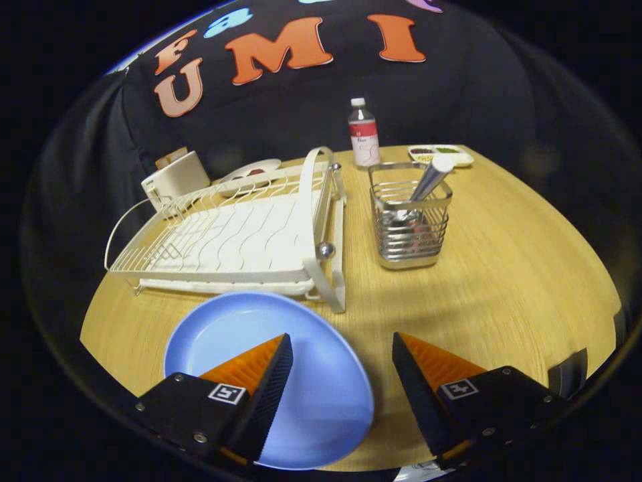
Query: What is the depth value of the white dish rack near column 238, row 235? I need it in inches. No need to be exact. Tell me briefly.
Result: Approximately 14in.
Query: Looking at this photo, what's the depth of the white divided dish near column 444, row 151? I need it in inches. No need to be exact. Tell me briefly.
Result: 18in, roughly.
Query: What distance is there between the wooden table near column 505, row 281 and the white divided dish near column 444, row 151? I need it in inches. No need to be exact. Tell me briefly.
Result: Looks like 17in.
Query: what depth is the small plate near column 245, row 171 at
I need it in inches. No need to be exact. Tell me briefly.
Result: I'd say 24in.
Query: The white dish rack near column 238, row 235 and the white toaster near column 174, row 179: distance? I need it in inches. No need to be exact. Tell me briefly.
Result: Roughly 13in.
